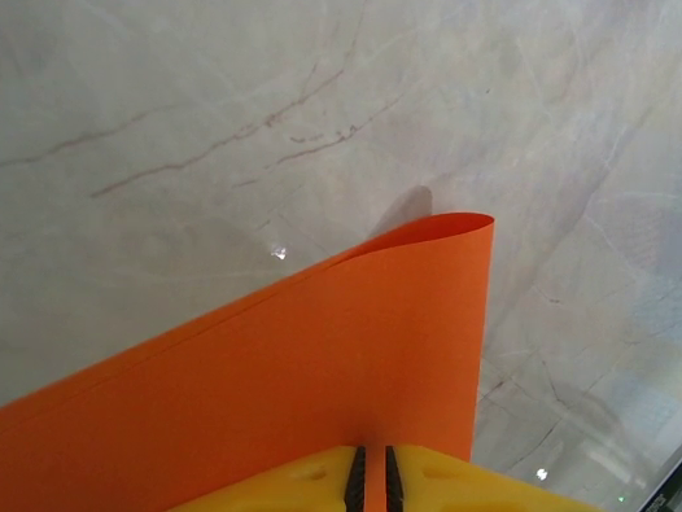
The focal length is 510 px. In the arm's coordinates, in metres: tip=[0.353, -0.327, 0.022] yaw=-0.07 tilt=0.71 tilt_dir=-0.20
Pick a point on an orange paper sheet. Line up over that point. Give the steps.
Orange paper sheet: pixel (357, 350)
Spot straight below the gripper: (371, 468)
Error right in the image ≈ -0.002 m
Error up in the image ≈ 0.029 m
Image right, in the arm's axes = (cos(yaw), sin(yaw)) = (cos(-0.07), sin(-0.07)) = (0.998, -0.070)
Image up, in the arm's axes = (-sin(yaw), cos(yaw)) = (0.070, 0.998)
Move = error right × image right + error up × image up = -0.002 × (0.998, -0.070) + 0.029 × (0.070, 0.998) = (0.000, 0.029) m
New position = tip + move = (0.353, -0.327) + (0.000, 0.029) = (0.353, -0.298) m
Distance to move = √(0.000² + 0.029²) = 0.029 m
Already lined up (within 0.02 m)? 0.029 ≥ 0.02, so no
